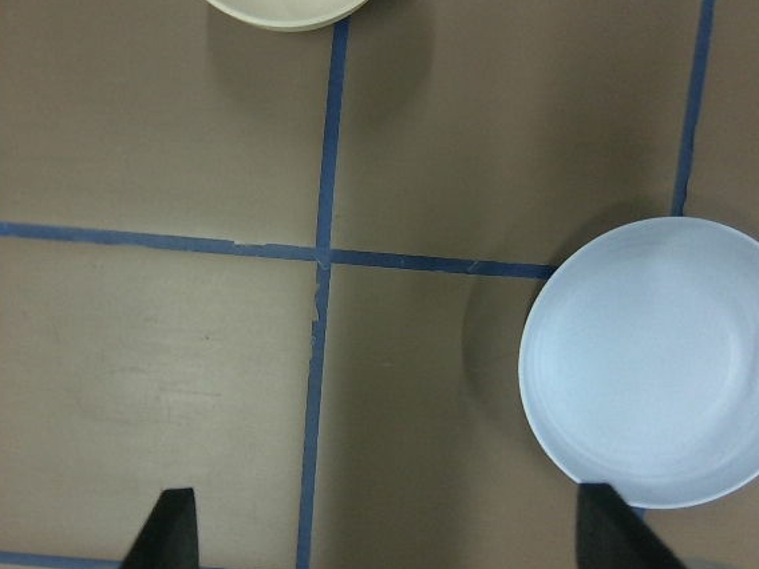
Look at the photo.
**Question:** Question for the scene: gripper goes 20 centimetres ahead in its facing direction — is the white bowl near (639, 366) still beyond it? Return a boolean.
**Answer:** True

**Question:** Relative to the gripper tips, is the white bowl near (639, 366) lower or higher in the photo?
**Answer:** Higher.

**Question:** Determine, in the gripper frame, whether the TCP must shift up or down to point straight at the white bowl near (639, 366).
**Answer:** Down.

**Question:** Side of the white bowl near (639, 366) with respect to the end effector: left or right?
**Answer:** Right.

